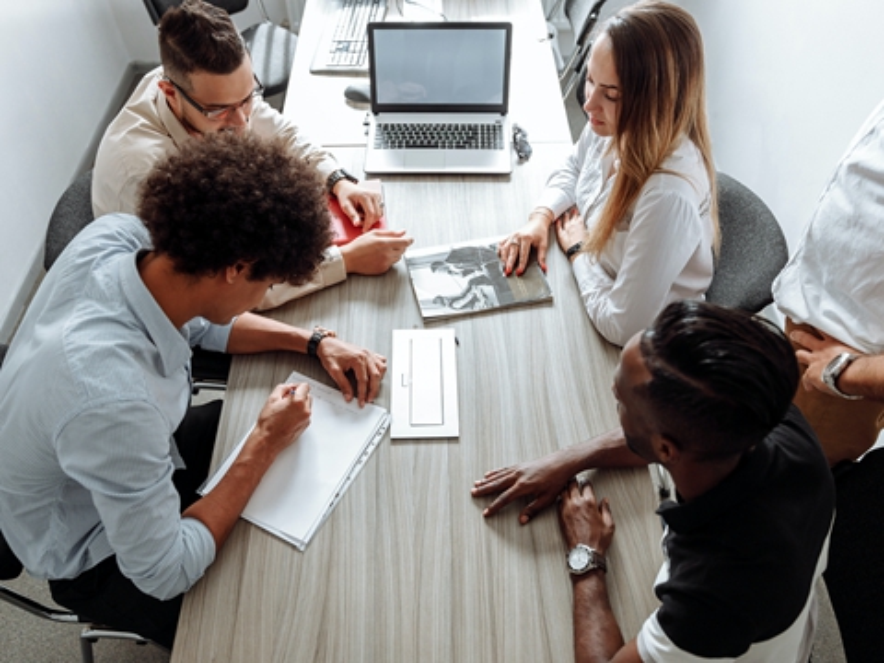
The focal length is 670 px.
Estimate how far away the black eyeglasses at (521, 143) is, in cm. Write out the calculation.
Opposite edges: (514, 124), (526, 161)
Real span ~ 11.7 cm
Span in the image = sqrt((526 - 514)**2 + (161 - 124)**2) = 39 px
Depth = focal length * real span / span in the image = 670 * 11.7 / 39 = 201.0 cm
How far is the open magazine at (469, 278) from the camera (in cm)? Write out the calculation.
Opposite edges: (412, 287), (540, 268)
Real span ~ 31.6 cm
Span in the image = sqrt((540 - 412)**2 + (287 - 268)**2) = 129 px
Depth = focal length * real span / span in the image = 670 * 31.6 / 129 = 164.1 cm
